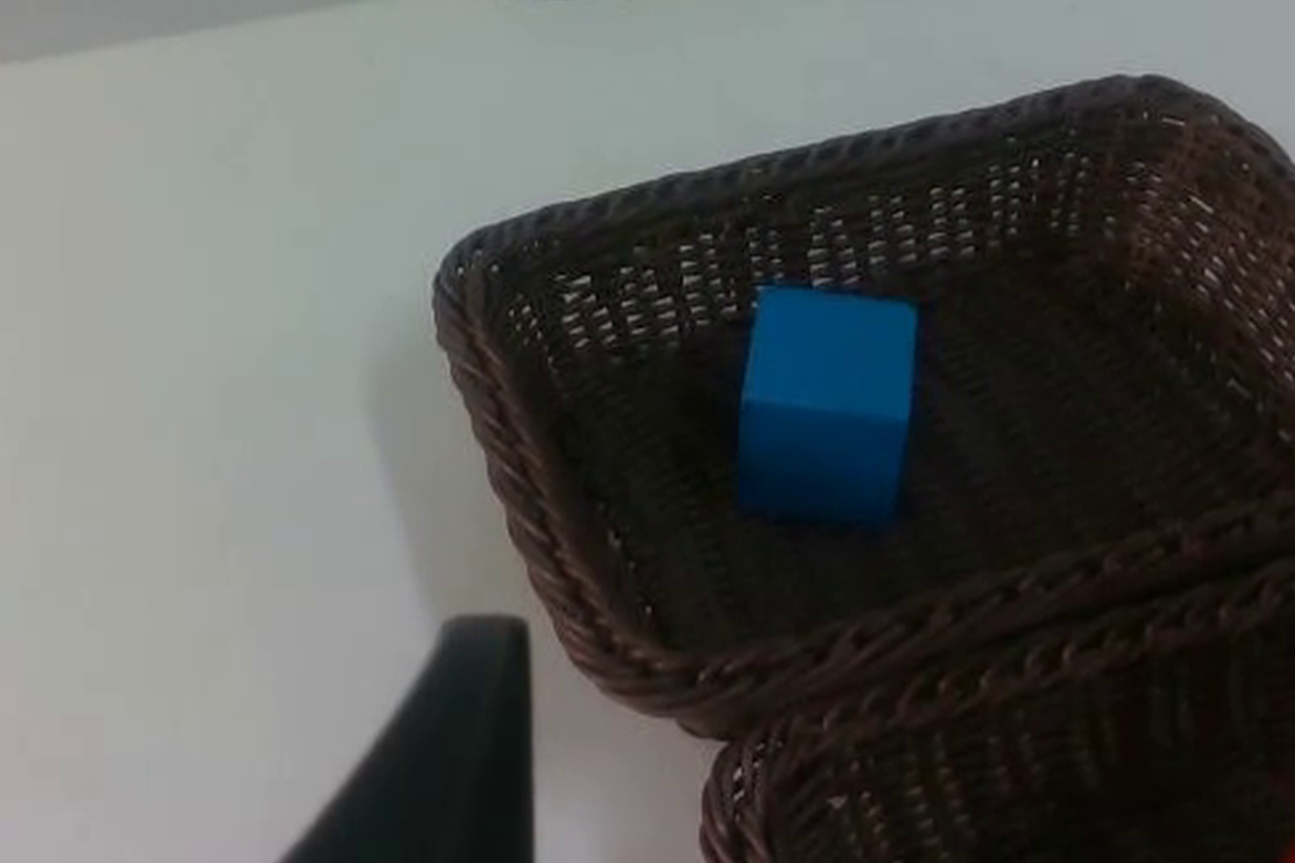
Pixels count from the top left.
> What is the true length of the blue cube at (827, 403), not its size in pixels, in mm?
About 71 millimetres.
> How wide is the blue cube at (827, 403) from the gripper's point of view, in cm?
I'd put it at 4.9 centimetres.
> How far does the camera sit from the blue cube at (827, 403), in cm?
I'd estimate 47.2 centimetres.
